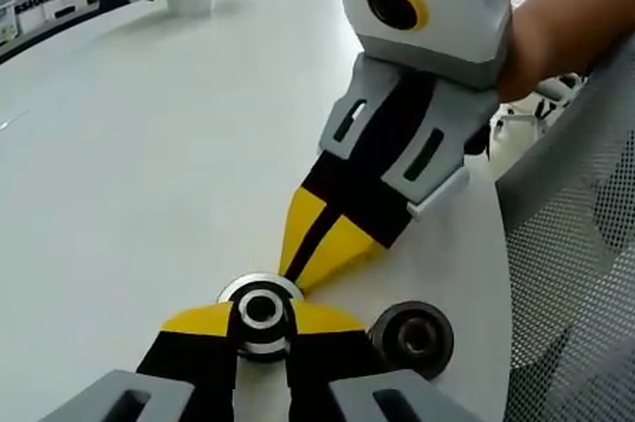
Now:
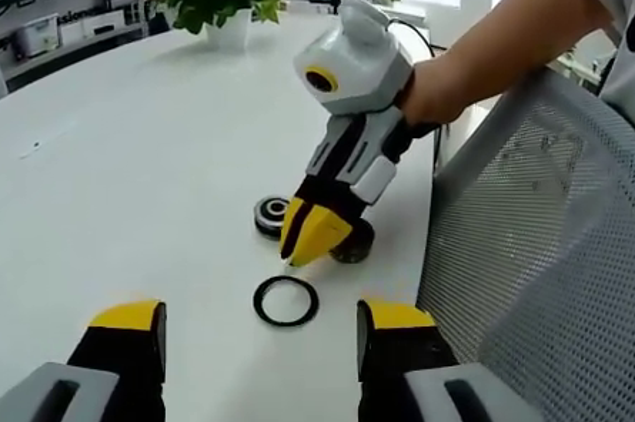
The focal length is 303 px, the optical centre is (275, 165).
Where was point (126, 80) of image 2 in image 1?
[67, 63]
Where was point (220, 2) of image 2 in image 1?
out of view
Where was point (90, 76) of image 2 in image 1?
[33, 63]
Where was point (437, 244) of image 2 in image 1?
[514, 296]
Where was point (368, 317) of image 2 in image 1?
on the gripper
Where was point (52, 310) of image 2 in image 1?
out of view
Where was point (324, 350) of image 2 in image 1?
out of view
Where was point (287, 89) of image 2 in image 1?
[266, 55]
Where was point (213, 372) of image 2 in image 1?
out of view
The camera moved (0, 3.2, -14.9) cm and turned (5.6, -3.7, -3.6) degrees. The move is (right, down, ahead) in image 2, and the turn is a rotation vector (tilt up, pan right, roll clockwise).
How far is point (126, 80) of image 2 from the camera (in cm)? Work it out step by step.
Same point in image 1: (67, 63)
Lens distortion: too large to triangulate
Depth ≈ 67.8 cm
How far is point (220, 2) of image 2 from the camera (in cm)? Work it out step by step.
Same point in image 1: out of view, so can't triangulate
Depth ≈ 76.2 cm
